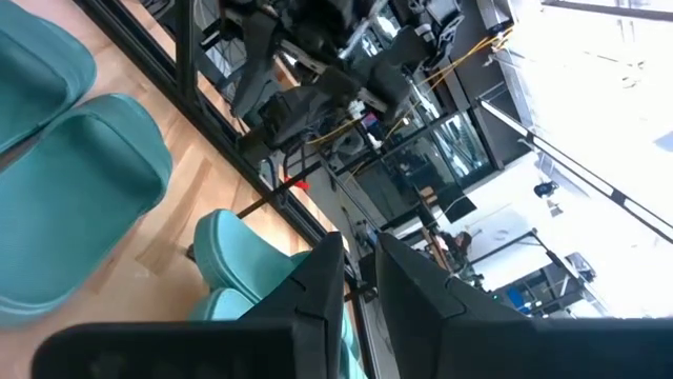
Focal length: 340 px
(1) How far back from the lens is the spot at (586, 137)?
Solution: 374cm
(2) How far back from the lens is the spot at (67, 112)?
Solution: 26cm
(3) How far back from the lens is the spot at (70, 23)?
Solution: 41cm
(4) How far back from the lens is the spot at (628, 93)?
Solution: 306cm
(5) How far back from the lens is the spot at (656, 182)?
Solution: 304cm
